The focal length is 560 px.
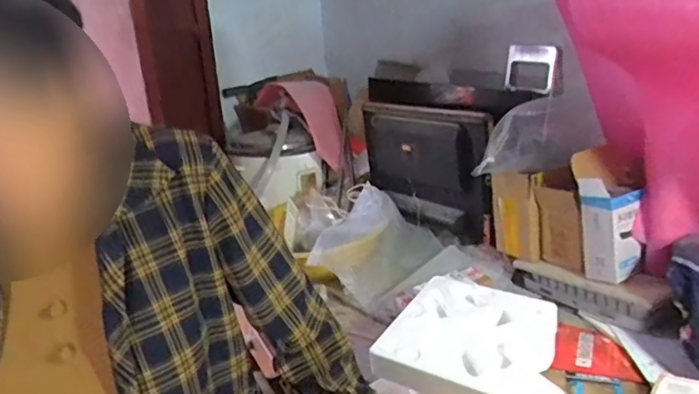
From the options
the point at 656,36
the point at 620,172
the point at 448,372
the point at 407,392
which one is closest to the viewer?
the point at 656,36

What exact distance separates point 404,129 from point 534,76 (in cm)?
29.9

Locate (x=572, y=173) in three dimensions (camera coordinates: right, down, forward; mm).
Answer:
(389, -41, 983)

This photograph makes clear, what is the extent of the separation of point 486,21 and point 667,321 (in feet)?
2.30

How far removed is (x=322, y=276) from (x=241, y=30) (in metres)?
1.06

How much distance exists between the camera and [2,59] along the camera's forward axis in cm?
55.6

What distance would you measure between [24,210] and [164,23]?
1218 mm

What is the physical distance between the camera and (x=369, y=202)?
135.9 cm

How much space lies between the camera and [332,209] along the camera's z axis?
4.546 feet

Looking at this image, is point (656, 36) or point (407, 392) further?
point (407, 392)

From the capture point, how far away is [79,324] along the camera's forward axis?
0.64 meters

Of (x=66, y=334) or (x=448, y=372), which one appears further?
(x=448, y=372)

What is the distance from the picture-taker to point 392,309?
43.14 inches

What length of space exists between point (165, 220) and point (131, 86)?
0.88 m

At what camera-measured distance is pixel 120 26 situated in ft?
4.52

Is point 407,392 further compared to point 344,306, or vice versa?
point 344,306

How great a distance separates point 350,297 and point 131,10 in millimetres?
852

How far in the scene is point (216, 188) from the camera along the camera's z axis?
0.68 metres

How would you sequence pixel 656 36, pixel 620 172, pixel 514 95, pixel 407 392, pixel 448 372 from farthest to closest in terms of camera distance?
pixel 514 95
pixel 620 172
pixel 407 392
pixel 448 372
pixel 656 36

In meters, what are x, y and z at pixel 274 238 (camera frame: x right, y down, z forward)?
(-0.101, 0.056, 0.752)

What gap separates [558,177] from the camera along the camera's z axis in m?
1.01

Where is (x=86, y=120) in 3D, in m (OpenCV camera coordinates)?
(-0.290, -0.085, 0.616)

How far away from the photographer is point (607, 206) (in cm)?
95.1
